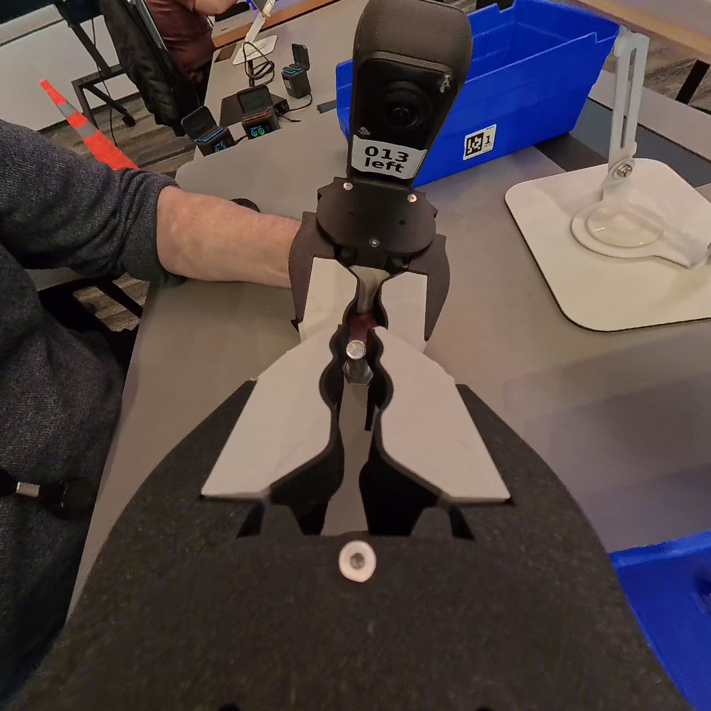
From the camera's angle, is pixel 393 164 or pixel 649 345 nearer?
pixel 393 164

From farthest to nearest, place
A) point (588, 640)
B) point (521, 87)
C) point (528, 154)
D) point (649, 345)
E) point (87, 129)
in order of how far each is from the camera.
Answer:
point (87, 129) > point (528, 154) > point (521, 87) > point (649, 345) > point (588, 640)

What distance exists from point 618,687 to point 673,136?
56.2 cm

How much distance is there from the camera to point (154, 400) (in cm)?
32.0

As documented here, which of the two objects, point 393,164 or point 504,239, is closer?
point 393,164

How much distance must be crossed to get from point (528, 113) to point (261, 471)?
0.499 metres

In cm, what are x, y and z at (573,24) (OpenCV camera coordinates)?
(26.5, -40.2, 36.3)

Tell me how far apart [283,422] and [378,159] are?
6.23 inches

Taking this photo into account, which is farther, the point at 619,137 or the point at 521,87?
the point at 521,87

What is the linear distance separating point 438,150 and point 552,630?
454 millimetres

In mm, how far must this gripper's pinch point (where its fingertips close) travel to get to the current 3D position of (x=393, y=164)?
103

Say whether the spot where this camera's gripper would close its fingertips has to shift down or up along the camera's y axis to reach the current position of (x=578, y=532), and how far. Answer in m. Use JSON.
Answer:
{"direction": "down", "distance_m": 0.045}

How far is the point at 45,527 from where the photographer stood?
9.26 inches

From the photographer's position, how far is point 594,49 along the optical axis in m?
0.325

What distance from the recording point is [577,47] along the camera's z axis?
0.319m

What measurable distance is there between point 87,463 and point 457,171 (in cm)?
54.2

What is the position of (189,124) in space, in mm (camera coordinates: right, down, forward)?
(-373, -518, 670)

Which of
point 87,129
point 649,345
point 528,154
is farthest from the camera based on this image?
point 87,129

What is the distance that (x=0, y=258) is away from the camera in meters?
0.257

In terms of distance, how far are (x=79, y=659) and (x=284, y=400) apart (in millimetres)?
56

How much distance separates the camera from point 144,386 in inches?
13.14

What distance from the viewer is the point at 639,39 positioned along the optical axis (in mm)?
231

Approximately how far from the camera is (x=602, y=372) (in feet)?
0.778

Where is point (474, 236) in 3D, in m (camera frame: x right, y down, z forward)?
(0.138, -0.138, 0.345)

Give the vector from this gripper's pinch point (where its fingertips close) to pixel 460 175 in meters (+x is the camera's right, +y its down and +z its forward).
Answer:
(0.142, -0.236, 0.266)

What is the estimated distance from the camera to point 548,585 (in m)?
0.050

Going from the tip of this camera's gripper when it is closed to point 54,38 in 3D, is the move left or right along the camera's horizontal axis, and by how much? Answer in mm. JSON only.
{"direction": "left", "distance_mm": 3186}
